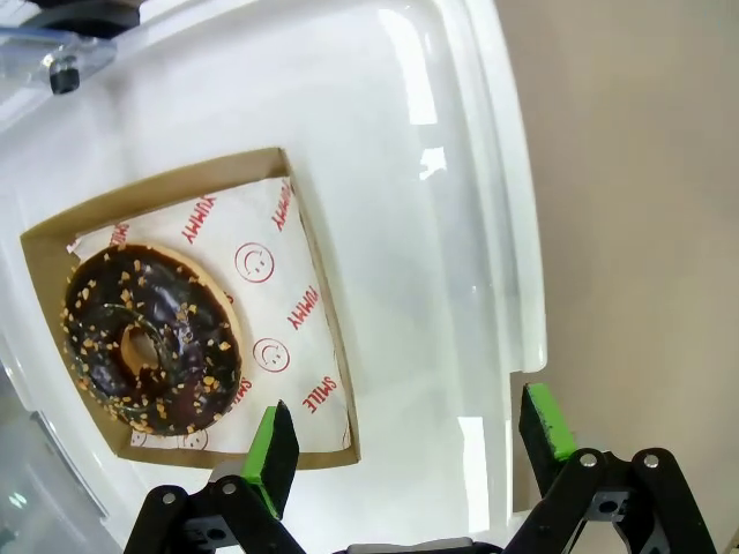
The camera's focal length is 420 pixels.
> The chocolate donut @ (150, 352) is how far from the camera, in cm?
16.8 centimetres or so.
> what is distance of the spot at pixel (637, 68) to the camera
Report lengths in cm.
I'd estimate 13.7 centimetres.
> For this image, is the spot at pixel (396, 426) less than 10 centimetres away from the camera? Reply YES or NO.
NO
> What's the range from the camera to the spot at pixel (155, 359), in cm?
The depth is 16.7 centimetres.
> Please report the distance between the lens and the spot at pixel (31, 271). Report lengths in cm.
Estimated at 15.7 centimetres.
